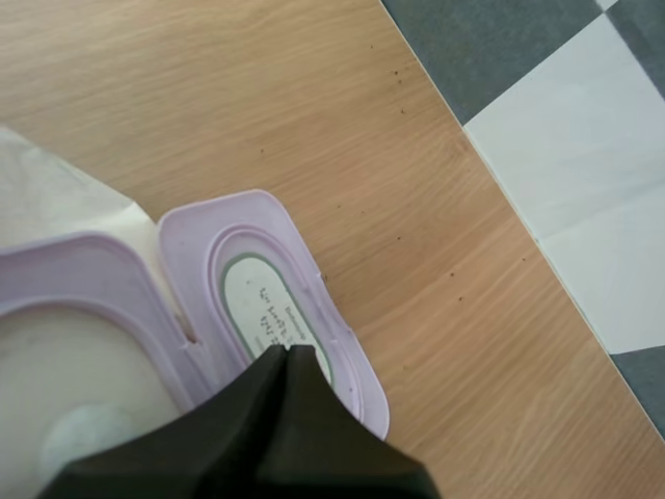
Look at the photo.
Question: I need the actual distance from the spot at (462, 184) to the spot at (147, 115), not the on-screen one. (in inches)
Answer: about 5.6 in

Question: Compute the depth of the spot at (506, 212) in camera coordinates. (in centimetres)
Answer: about 19.7 cm

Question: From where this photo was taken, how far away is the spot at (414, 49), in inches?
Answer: about 7.9 in

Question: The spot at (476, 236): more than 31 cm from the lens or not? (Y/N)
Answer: N

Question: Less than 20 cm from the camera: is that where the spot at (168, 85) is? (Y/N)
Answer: Y

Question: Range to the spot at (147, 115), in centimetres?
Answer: about 15.6 cm

